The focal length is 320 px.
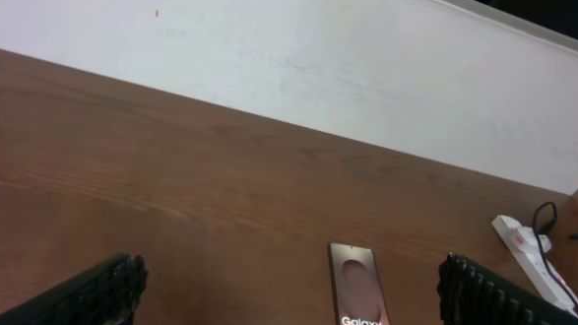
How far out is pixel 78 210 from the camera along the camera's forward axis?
436 mm

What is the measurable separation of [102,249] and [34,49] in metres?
0.52

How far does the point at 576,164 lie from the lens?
0.90 m

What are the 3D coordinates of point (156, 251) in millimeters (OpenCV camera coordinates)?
(-176, 118, 426)

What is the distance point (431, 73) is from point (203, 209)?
576 millimetres

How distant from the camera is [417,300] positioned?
0.49 m

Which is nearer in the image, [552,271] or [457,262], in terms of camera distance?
[457,262]

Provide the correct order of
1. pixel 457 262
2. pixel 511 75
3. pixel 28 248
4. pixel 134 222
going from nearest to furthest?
pixel 457 262, pixel 28 248, pixel 134 222, pixel 511 75

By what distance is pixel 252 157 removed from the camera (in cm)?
64.2

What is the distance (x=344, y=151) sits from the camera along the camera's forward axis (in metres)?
0.76

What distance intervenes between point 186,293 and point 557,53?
34.93 inches

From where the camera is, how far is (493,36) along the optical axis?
673 millimetres

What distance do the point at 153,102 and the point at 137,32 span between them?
0.14 metres

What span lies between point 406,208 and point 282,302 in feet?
1.19

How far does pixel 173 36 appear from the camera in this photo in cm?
65.7

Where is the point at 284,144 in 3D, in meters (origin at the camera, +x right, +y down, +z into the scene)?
(-0.011, -0.040, 0.708)

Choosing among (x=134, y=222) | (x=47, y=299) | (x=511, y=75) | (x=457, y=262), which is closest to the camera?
(x=47, y=299)

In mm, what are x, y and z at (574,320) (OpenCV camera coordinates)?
(55, 31, 61)

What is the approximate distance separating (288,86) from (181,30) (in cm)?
25.0

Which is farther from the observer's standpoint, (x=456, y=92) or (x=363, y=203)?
(x=456, y=92)

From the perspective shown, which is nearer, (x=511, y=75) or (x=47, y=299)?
(x=47, y=299)

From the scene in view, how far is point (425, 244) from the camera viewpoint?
1.964ft

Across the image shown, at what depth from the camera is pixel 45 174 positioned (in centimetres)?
46.4
